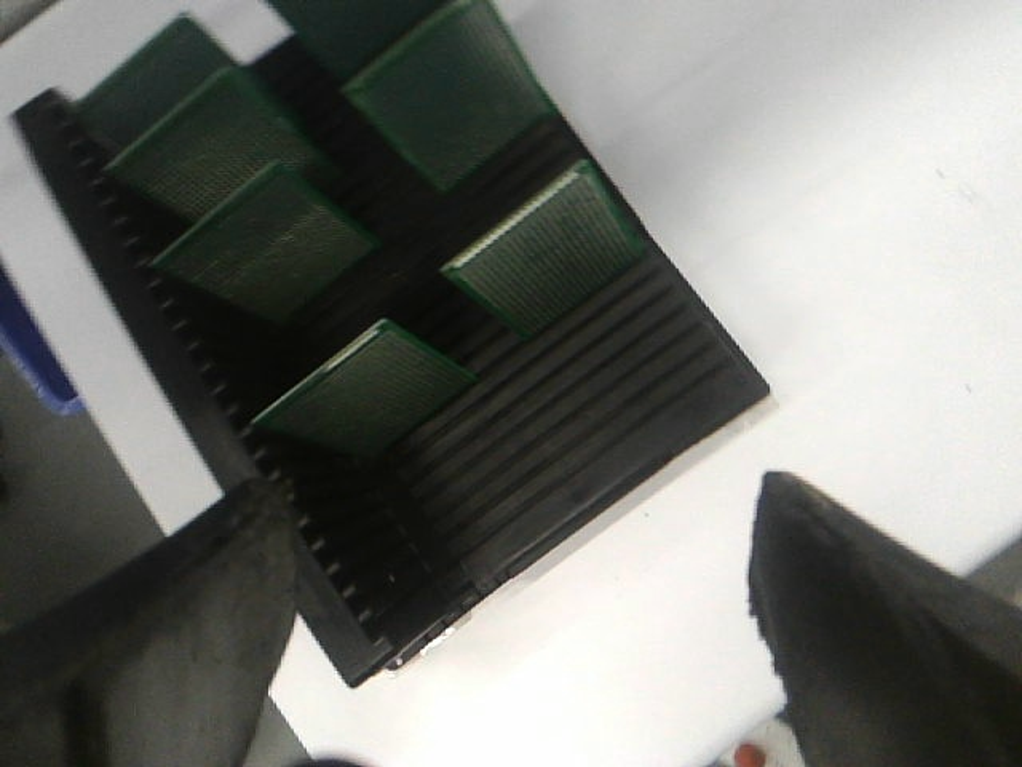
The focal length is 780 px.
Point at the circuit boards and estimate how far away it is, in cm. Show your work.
Pixel: (543, 246)
Edge pixels: (486, 306), (615, 207)
Apparent size = √((615 - 486)² + (306 - 207)²) = 163 px
Real size ≈ 6.0 cm
Distance from the camera = focal length · real size / apparent size = 780 · 6.0 / 163 = 28.7 cm
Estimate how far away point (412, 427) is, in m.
0.334
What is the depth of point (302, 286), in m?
0.338
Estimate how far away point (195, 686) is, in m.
0.084
